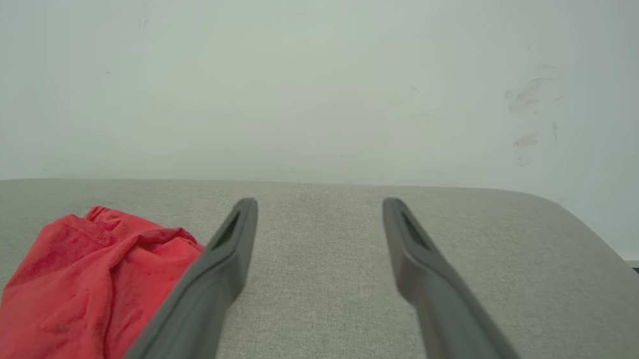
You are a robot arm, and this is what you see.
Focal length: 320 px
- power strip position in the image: Not visible.
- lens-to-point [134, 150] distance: 71.2 centimetres.
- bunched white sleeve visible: No.
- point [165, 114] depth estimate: 66.8 centimetres.
